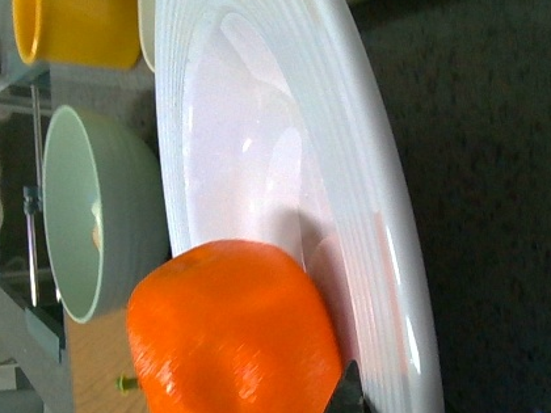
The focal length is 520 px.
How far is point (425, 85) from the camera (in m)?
0.172
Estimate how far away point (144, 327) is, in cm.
14.0
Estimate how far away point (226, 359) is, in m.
0.132
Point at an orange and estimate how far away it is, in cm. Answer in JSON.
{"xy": [232, 340], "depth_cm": 13.4}
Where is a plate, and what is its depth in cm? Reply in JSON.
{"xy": [278, 154], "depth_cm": 16.3}
